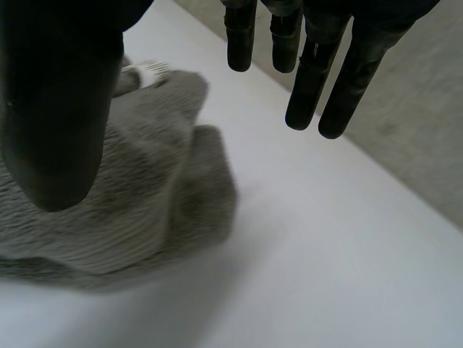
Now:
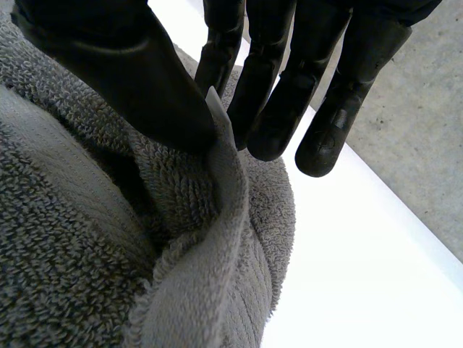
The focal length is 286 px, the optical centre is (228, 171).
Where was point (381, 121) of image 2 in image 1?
[389, 126]
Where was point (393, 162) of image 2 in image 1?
[405, 161]
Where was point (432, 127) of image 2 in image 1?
[436, 128]
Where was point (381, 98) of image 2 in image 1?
[387, 106]
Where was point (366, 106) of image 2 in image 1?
[375, 115]
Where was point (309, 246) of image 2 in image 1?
[323, 253]
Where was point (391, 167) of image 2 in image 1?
[404, 166]
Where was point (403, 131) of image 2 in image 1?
[410, 133]
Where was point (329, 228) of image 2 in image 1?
[340, 235]
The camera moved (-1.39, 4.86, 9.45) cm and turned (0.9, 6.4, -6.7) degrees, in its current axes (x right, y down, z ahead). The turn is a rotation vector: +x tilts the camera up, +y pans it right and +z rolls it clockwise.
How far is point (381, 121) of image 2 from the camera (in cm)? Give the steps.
In image 1: (389, 126)
Lens distortion: small
Corrected for the turn = (389, 126) rotated by (-0.9, -6.4, 6.7) degrees = (353, 149)
Parallax in x = 353 - 381 = -28 px
Pixels from centre = 353 - 228 = 125 px
Depth = (focal length * move right - pixels from centre * move ahead) / parallax = (286 * (-1.39) - 125 * 9.45) / (-28) = (-397.54 - 1181.25) / (-28) = -1578.79 / (-28) = 56.4 cm
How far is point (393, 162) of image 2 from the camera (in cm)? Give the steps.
In image 1: (405, 161)
Lens distortion: small
Corrected for the turn = (405, 161) rotated by (-0.9, -6.4, 6.7) degrees = (363, 184)
Parallax in x = 363 - 393 = -30 px
Pixels from centre = 363 - 228 = 135 px
Depth = (focal length * move right - pixels from centre * move ahead) / parallax = (286 * (-1.39) - 135 * 9.45) / (-30) = (-397.54 - 1275.75) / (-30) = -1673.29 / (-30) = 55.8 cm
